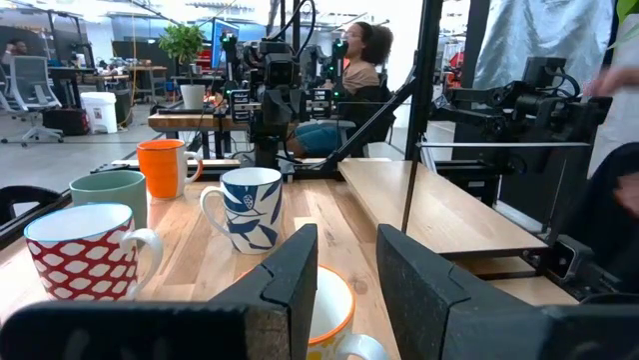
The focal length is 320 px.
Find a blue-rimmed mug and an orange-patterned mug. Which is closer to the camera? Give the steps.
Blue-rimmed mug: at (250, 189), depth ≈ 41.4 cm
Orange-patterned mug: at (163, 154), depth ≈ 59.7 cm
Compare the depths: 41.4 < 59.7
Closer to the camera: blue-rimmed mug
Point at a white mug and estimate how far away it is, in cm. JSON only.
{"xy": [333, 343], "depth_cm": 18.3}
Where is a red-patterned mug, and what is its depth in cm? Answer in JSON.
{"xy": [81, 238], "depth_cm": 27.4}
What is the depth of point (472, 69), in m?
2.641
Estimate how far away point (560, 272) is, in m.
0.396
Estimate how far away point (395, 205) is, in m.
0.522
